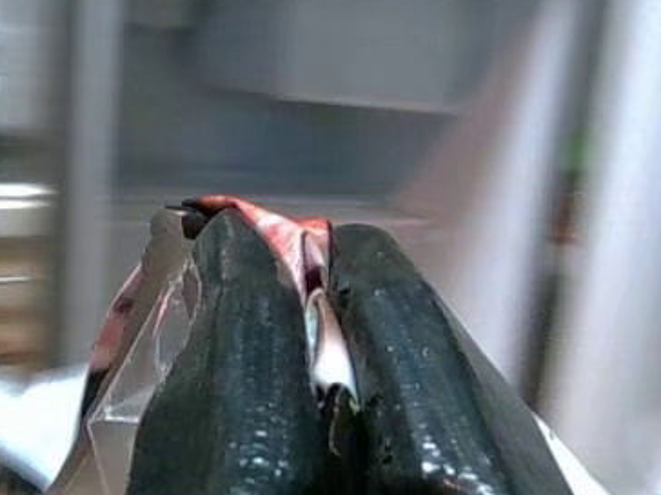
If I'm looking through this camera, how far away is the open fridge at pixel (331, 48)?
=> About 60.0 centimeters.
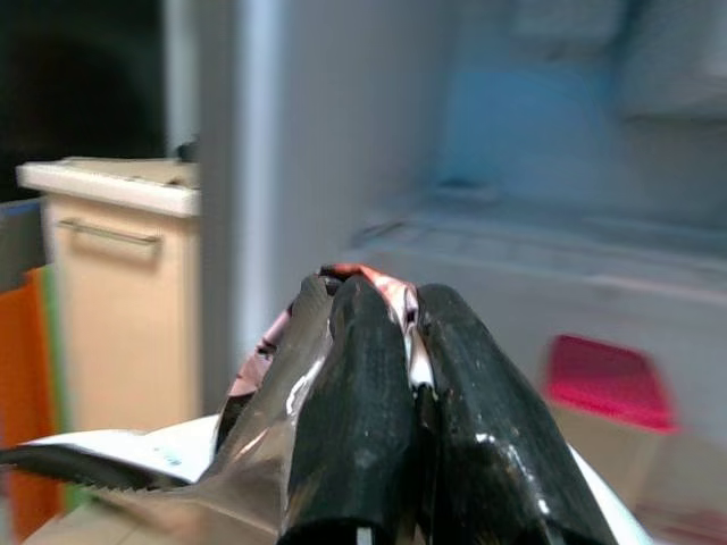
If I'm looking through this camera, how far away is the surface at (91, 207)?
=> About 83.0 centimeters.
